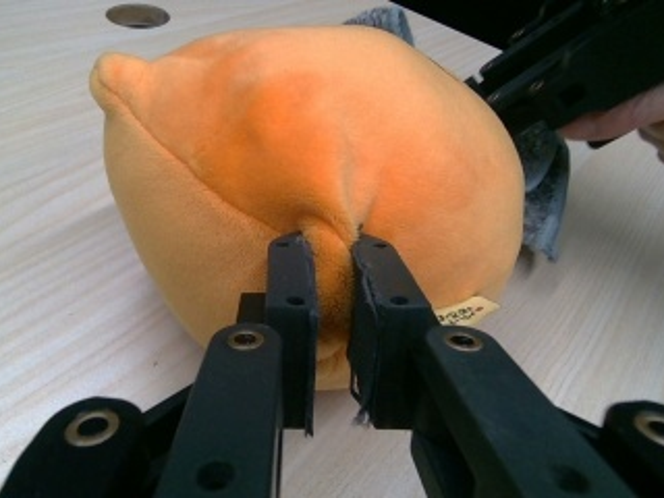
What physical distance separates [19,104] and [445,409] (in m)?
0.285

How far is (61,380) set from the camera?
0.481 feet

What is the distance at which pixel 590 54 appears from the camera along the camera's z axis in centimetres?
16.8

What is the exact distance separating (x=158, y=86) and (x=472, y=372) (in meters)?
0.101

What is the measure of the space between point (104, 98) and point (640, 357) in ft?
0.780

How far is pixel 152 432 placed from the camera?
0.061 m

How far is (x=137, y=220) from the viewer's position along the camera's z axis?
0.113 metres

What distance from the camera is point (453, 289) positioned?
0.363 ft

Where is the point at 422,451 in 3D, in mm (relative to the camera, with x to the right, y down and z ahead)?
(15, 33, 76)

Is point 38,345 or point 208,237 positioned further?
point 38,345

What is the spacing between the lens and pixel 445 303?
0.370 feet

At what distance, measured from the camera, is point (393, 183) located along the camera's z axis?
10.0 centimetres

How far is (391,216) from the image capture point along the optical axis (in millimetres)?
101

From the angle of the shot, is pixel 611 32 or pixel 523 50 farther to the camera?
pixel 523 50

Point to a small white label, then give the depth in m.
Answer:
(465,310), 0.116 m

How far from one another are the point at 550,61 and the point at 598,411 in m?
0.140

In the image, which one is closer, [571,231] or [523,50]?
[523,50]

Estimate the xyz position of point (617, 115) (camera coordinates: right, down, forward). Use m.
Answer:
(0.109, -0.052, 0.184)
